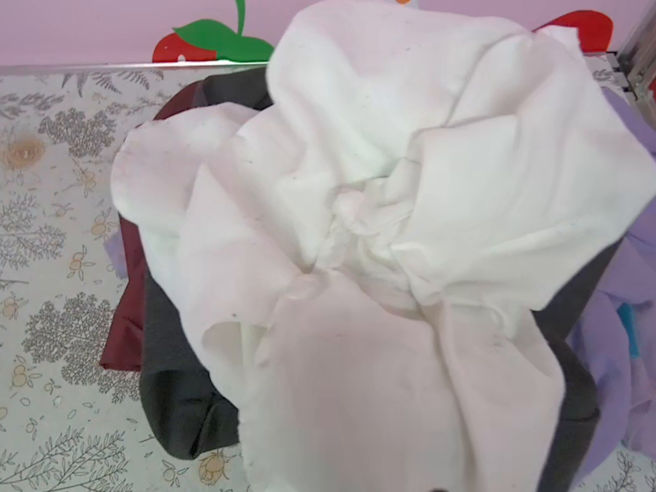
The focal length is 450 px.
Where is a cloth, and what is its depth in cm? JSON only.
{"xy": [366, 224], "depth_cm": 19.5}
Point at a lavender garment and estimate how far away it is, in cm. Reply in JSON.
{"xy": [647, 389], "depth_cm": 30.7}
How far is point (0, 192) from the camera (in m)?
0.432
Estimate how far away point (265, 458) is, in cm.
17.1
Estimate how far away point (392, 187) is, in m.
0.195
